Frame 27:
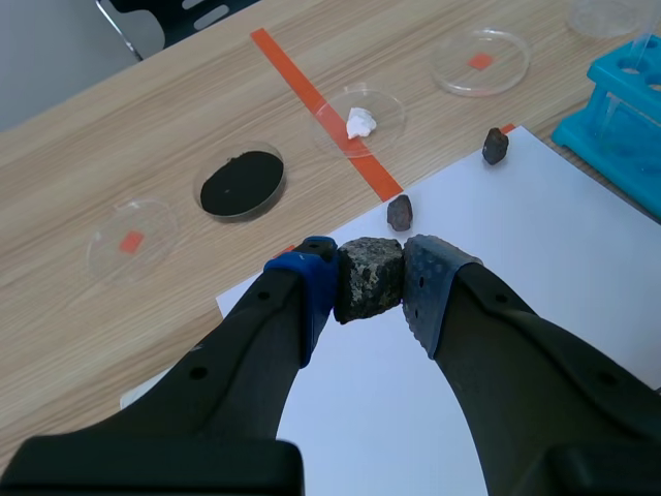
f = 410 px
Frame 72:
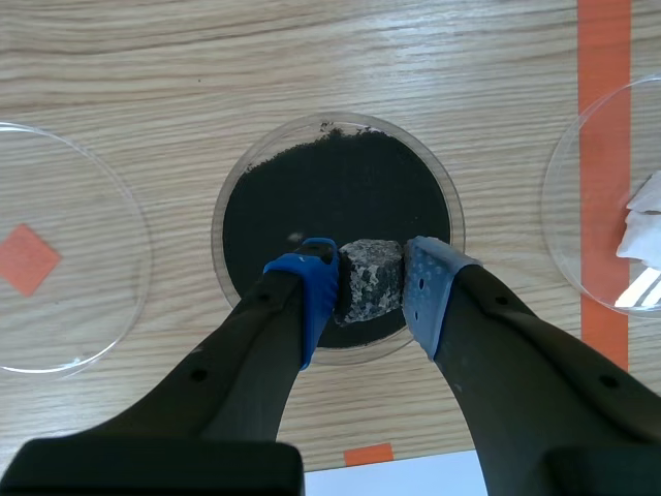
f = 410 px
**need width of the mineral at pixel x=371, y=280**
roughly 2.3 cm

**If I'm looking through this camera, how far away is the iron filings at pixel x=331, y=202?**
15.8 cm from the camera.

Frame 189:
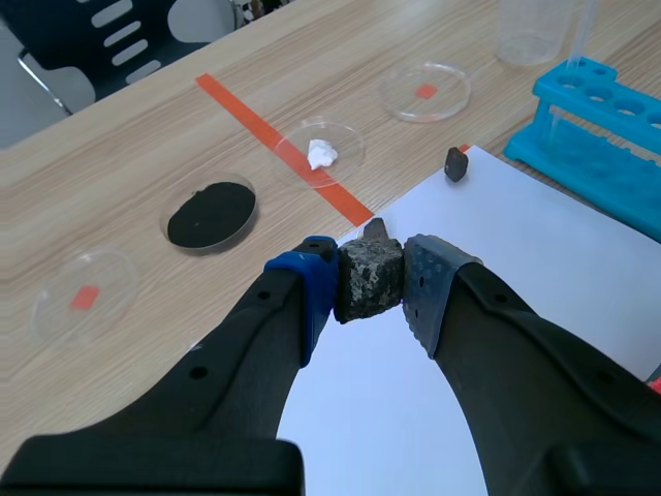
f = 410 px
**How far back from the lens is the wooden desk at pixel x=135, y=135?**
About 45.9 cm.

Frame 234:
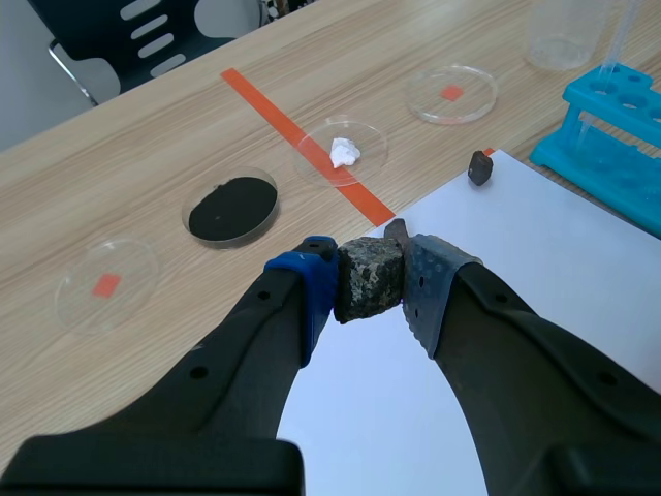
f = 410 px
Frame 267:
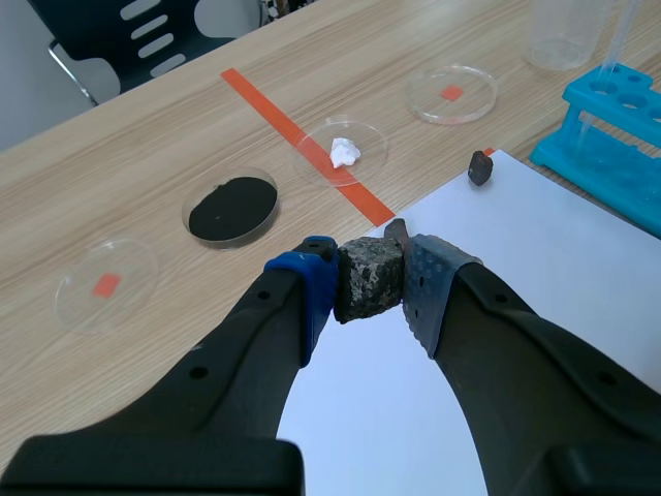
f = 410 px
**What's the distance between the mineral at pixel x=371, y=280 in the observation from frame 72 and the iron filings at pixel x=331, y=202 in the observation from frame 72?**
My estimate is 3.8 cm.

